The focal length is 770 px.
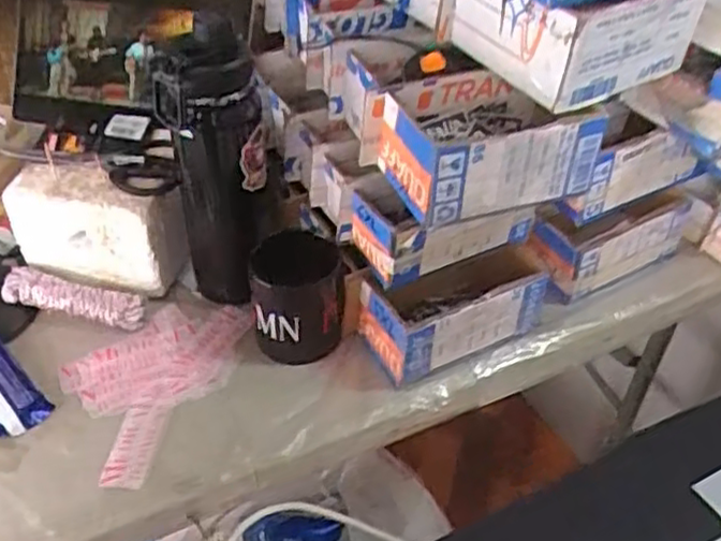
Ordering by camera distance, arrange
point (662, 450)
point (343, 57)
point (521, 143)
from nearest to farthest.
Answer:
point (662, 450) < point (521, 143) < point (343, 57)

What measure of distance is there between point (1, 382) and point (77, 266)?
0.440 feet

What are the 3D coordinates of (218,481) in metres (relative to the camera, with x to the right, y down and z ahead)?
(-0.113, 0.168, 0.611)

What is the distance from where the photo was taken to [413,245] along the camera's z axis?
61.5cm

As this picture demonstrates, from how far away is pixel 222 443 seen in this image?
0.62 metres

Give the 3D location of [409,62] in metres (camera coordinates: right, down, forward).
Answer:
(0.042, -0.177, 0.652)

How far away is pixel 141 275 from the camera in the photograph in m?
0.74

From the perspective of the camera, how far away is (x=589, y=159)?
60.2cm

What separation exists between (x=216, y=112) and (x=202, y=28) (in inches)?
2.71

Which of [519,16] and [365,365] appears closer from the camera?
[519,16]

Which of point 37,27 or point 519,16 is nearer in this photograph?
point 519,16

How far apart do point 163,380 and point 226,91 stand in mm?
263

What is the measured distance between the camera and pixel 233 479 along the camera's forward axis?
61.3cm

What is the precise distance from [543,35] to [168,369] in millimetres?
424

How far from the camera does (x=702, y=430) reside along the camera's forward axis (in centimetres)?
48.6

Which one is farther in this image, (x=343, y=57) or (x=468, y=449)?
(x=468, y=449)

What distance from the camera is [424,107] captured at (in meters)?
0.62

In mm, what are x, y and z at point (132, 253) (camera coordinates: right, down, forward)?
(-214, -16, 718)

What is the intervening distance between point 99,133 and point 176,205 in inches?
4.34

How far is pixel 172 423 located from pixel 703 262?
1.874ft

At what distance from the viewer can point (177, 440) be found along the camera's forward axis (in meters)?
0.63

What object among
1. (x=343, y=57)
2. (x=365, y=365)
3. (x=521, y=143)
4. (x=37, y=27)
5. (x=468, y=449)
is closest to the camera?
(x=521, y=143)

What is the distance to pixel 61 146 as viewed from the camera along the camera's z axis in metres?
0.76
